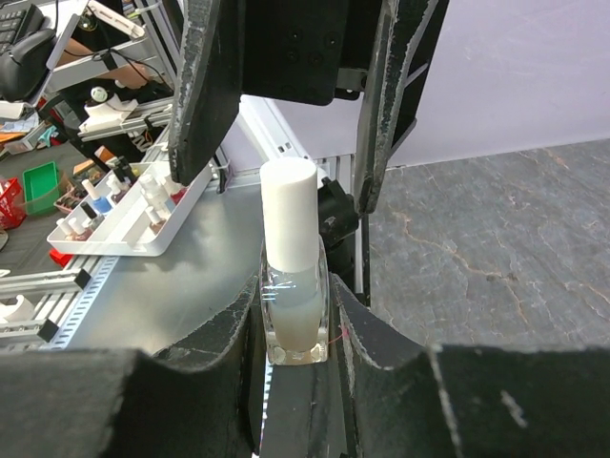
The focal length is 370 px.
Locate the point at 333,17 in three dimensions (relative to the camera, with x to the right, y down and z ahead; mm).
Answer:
(12, -83, 144)

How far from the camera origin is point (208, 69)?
10.0cm

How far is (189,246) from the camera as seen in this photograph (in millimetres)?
688

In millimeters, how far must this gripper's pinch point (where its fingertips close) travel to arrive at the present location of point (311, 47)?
95

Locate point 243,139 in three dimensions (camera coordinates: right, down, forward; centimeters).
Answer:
(-12.5, -18.7, 77.6)

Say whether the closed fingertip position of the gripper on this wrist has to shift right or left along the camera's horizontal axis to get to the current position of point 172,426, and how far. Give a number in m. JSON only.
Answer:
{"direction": "left", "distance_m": 0.017}

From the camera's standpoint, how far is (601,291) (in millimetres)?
437

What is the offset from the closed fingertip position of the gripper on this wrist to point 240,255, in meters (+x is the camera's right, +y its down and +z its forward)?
(-0.105, 0.023, 0.489)

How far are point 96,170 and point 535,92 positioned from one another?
271.5 centimetres

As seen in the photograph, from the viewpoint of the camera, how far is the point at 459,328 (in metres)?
0.448

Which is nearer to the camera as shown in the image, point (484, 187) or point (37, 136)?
point (484, 187)

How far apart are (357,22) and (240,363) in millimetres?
138

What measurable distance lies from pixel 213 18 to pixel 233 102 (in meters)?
0.037

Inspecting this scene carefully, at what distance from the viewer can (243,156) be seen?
31.69 inches

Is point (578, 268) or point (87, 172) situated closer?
point (578, 268)

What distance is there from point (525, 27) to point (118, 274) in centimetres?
80.9

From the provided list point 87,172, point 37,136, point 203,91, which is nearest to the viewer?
point 203,91

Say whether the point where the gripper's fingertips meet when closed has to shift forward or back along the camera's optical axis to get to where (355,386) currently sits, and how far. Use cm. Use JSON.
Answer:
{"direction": "back", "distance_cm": 4.7}

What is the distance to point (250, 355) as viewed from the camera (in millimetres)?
114

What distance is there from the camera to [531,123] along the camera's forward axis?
69.2 cm

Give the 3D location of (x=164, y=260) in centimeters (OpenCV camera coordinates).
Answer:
(-25.3, 5.5, 67.7)

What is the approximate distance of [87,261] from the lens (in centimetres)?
73.2

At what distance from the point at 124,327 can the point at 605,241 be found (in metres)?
0.697

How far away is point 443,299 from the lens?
0.483m

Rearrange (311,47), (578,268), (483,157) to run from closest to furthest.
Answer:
(311,47)
(578,268)
(483,157)

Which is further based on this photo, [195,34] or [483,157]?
[483,157]

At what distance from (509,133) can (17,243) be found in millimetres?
2871
